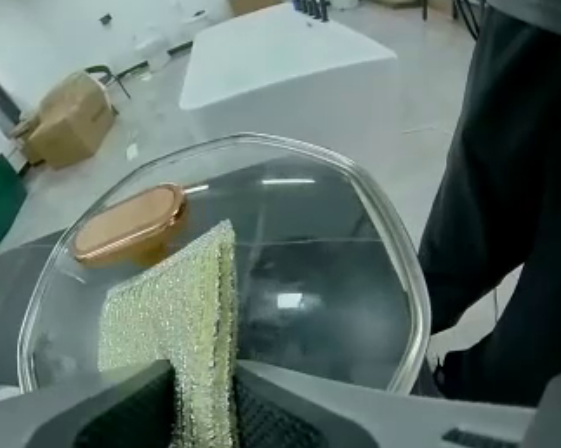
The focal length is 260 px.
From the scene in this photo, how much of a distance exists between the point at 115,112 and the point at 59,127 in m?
0.984

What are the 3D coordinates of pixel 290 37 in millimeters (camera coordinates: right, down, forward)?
(94, -871, 1130)

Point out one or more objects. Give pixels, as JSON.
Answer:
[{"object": "lid", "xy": [341, 264]}, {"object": "sponge", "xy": [198, 355]}]

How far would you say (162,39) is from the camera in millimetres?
3473

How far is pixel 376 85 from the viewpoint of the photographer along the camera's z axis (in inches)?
34.64

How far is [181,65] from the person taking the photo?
325.7 cm

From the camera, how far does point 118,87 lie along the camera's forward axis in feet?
10.121

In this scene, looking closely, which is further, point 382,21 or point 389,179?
point 382,21

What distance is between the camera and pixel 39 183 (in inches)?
80.31

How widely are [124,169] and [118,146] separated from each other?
473 mm

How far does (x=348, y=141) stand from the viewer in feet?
3.392

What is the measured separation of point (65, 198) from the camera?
170.4 cm

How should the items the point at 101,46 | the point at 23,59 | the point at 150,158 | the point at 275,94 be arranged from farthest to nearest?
the point at 101,46
the point at 23,59
the point at 150,158
the point at 275,94

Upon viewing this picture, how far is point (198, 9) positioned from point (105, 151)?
10.461 ft

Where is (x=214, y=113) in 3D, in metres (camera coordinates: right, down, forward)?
(-0.208, -0.379, 0.839)

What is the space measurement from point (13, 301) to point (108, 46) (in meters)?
5.295

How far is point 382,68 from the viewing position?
2.737 feet

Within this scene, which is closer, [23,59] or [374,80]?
[374,80]
